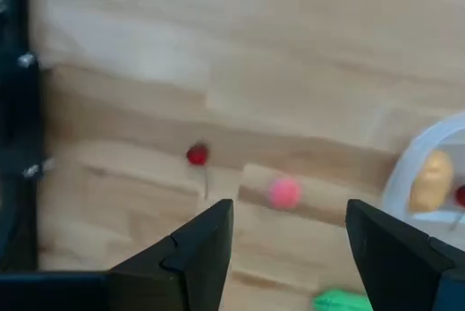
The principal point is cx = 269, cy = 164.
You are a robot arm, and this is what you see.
> Locate the tan potato relative to the gripper fingertips. Express the answer as x, y, z in m on the camera axes x right, y down, z forward.
(0.124, -0.004, 0.127)
